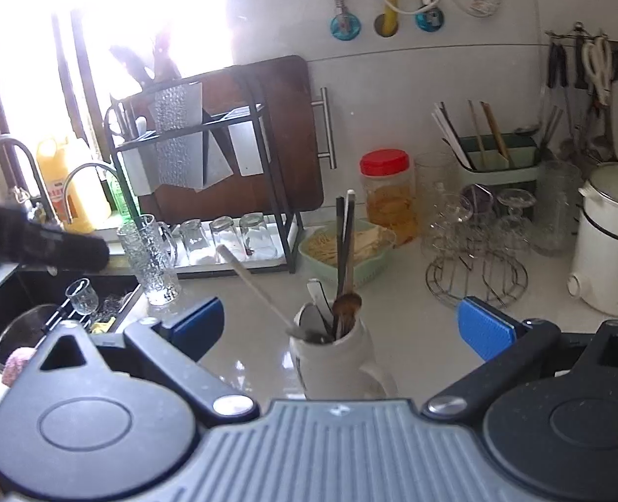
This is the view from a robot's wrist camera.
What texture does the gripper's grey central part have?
It has a row of parallel ridges.
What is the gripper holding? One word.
Nothing
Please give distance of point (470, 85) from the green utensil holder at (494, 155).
Straight-line distance, point (470, 85) to the green utensil holder at (494, 155): 142 mm.
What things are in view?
Mug of utensils, dish rack, glasses, jar, basket, wire stand, sink
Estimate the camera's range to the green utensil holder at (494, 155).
The camera sees the green utensil holder at (494, 155) at a depth of 578 mm.
